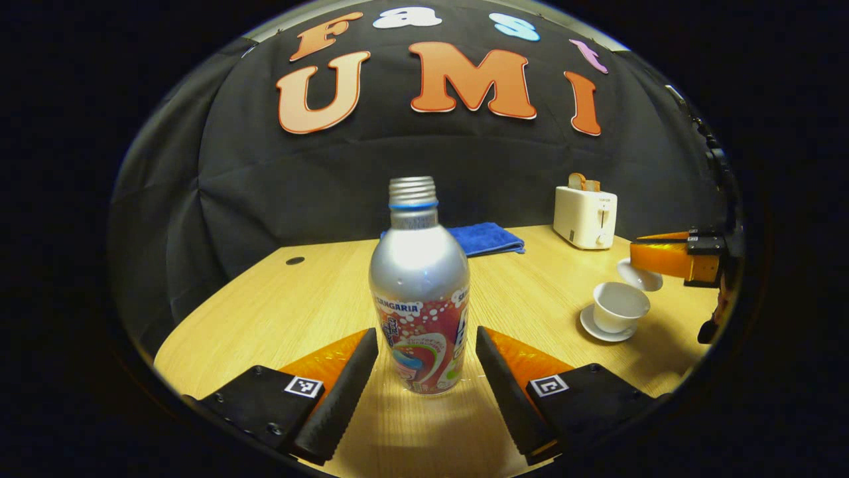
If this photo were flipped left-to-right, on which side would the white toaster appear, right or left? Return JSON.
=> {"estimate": "left"}
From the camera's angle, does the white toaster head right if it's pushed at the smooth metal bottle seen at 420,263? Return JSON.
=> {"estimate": "no"}
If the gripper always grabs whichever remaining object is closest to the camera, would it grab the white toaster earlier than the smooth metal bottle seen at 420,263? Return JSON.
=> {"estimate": "no"}
